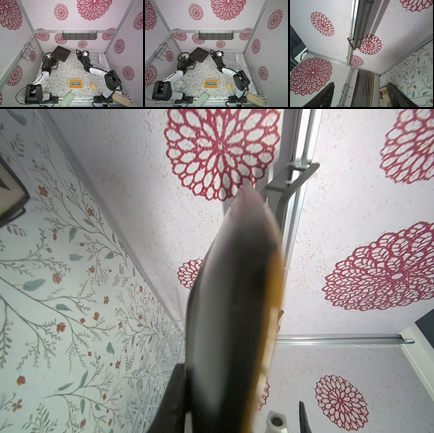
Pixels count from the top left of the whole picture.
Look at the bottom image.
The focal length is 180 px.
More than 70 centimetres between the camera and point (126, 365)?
nope
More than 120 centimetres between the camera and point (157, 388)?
nope
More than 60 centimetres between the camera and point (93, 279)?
nope
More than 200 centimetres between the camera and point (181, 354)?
nope
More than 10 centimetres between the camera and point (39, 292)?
yep
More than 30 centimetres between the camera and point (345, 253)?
yep
